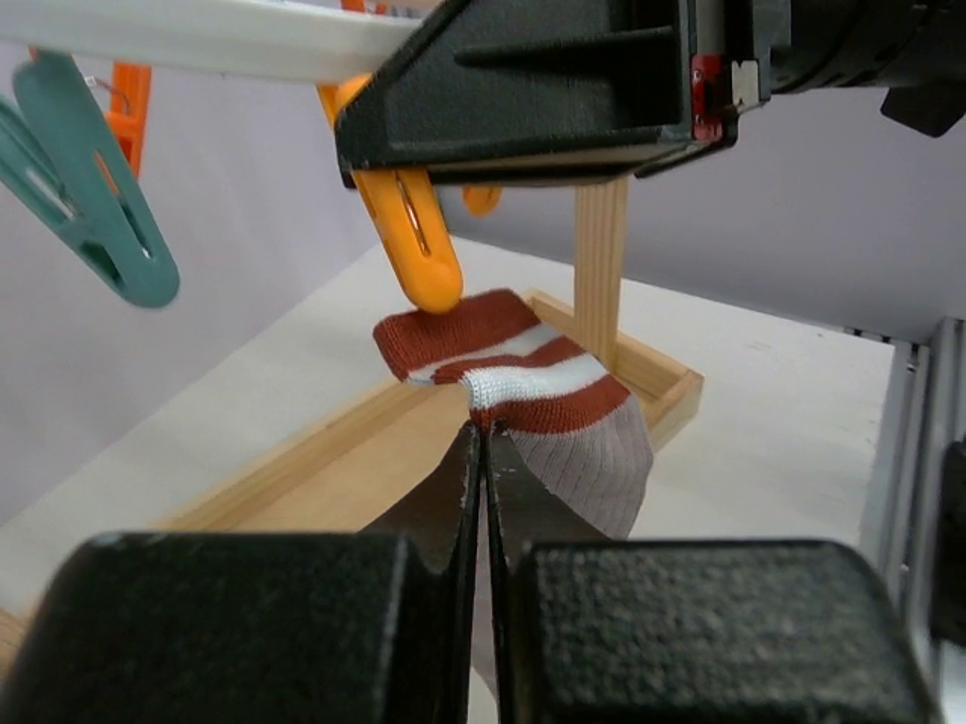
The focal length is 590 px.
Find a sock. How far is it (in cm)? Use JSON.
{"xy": [571, 418], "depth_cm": 16.6}
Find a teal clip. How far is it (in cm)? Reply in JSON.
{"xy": [65, 166], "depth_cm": 12.9}
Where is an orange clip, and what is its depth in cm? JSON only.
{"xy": [400, 196], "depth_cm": 14.7}
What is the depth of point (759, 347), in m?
0.67
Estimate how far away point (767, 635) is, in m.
0.03
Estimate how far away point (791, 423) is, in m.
0.59
